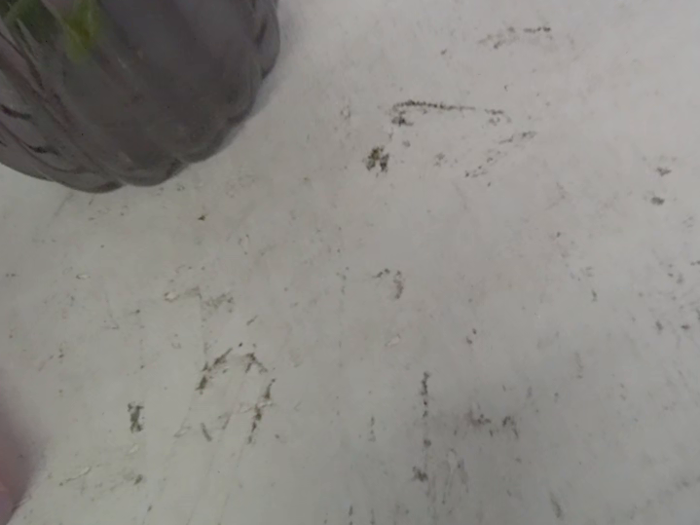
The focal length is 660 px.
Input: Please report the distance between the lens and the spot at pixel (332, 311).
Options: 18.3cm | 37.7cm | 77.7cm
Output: 18.3cm
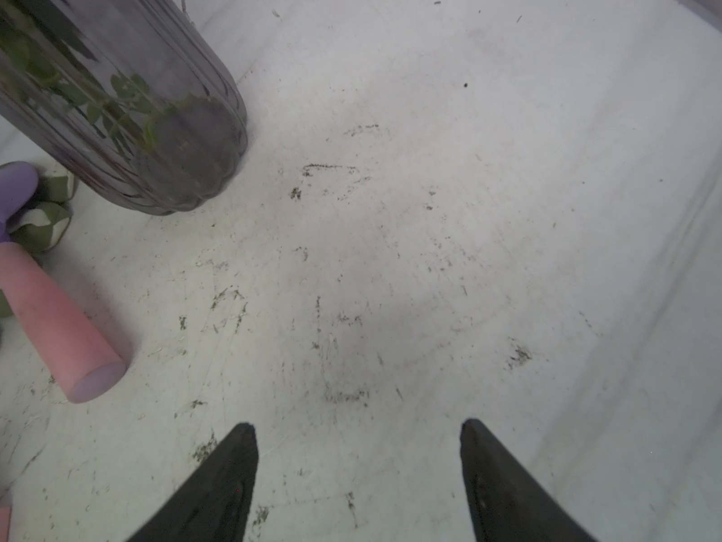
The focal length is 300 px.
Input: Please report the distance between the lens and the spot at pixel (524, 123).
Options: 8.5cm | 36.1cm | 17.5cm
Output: 17.5cm
